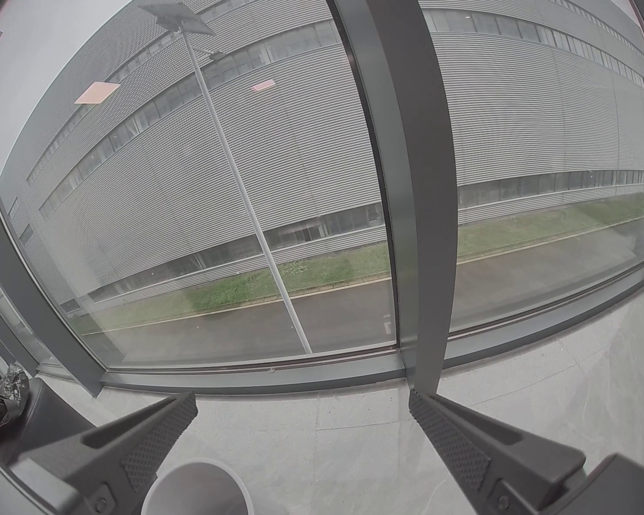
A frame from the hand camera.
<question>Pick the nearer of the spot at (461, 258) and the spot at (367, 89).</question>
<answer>The spot at (367, 89).</answer>
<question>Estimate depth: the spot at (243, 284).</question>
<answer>0.551 meters.</answer>
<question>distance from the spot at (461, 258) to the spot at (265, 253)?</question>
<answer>0.482 meters.</answer>
